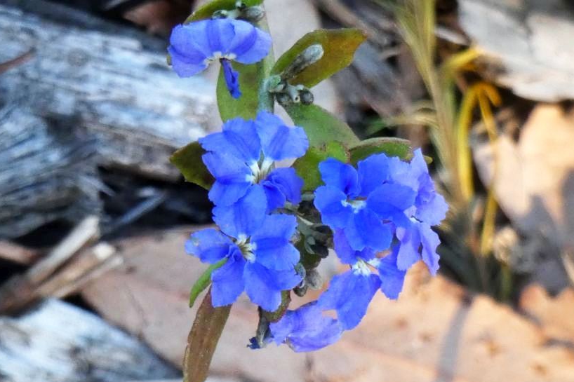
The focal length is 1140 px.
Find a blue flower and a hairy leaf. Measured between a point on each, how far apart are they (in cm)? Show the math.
Blue flower: at (419, 214), depth ≈ 17.3 cm
Hairy leaf: at (201, 348), depth ≈ 17.3 cm
Offset across the image ≈ 3.9 cm
Depth offset = 17.3 − 17.3 = 0.0 cm
Total distance = √(offset across the image² + depth offset²) = √(3.9² + 0.0²) = 3.9 cm
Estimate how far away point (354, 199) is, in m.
0.164
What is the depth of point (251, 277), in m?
0.162
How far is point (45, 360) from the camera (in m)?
0.240
